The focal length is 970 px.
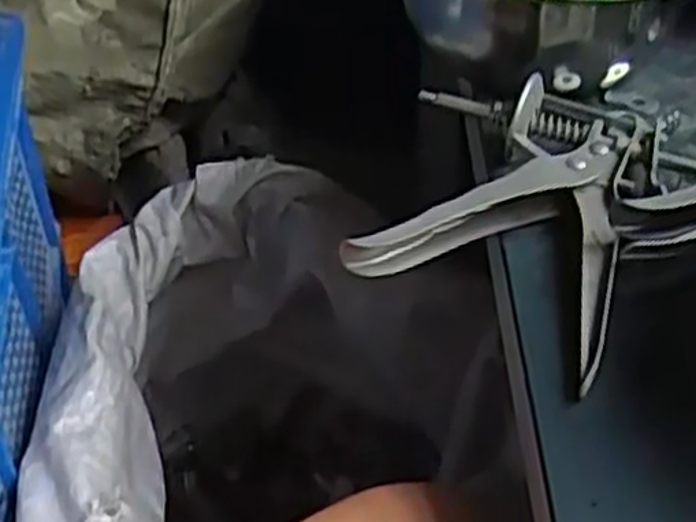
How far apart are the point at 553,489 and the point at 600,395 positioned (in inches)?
1.73

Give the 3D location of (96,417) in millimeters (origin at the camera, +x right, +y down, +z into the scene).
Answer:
(-152, 95, 598)

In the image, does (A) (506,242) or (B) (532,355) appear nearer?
(B) (532,355)

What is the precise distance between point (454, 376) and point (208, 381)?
0.234 metres

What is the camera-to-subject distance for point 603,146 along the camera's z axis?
426mm

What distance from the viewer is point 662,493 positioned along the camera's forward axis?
32.1 cm

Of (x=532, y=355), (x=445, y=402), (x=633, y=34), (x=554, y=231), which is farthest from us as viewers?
(x=445, y=402)

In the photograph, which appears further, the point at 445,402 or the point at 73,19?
the point at 73,19

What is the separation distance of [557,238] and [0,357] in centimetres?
37.8

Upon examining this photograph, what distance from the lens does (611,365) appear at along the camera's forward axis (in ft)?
1.181

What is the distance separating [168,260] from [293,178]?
0.349 ft

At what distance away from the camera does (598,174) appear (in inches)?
16.30

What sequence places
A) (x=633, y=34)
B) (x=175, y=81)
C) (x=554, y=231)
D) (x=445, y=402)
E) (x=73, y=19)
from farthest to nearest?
(x=73, y=19), (x=175, y=81), (x=445, y=402), (x=633, y=34), (x=554, y=231)

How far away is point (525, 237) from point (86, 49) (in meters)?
0.731

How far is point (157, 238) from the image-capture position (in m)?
0.706

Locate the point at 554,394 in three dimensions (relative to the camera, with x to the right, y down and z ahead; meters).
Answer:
(0.076, 0.049, 0.354)

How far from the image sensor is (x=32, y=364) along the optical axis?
71.8cm

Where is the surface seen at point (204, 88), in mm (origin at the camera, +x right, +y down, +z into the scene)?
(-147, -178, 1009)

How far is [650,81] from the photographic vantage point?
0.500 m

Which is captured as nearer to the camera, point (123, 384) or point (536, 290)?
point (536, 290)

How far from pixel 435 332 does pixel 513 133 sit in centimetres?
25.7

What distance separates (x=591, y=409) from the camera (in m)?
0.348

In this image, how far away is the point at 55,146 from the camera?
1.064 meters
